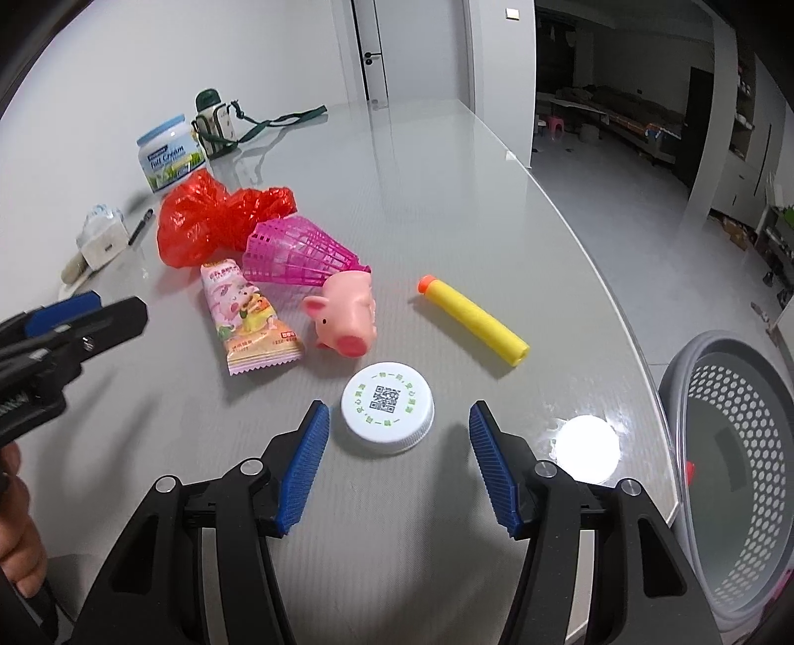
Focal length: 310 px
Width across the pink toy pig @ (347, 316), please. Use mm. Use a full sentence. Width-wise, the pink toy pig @ (347, 316) comes in at 28 millimeters.
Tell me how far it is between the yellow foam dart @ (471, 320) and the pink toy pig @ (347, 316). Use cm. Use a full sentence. A string stretched from the yellow foam dart @ (471, 320) to the pink toy pig @ (347, 316) would measure 6.1 centimeters.
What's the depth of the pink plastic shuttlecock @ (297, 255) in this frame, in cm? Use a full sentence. The estimated depth of the pink plastic shuttlecock @ (297, 255) from the camera is 16.0 centimeters.
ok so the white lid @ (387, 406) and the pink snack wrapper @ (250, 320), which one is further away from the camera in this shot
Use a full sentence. From the camera's viewpoint, the farther of the white lid @ (387, 406) and the pink snack wrapper @ (250, 320) is the pink snack wrapper.
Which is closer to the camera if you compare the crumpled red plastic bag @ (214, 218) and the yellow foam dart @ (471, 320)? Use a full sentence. Of the two, the crumpled red plastic bag @ (214, 218) and the yellow foam dart @ (471, 320), the one nearest the camera is the yellow foam dart.
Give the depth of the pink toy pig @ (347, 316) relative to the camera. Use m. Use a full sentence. In camera coordinates, the pink toy pig @ (347, 316) has a depth of 0.131 meters.
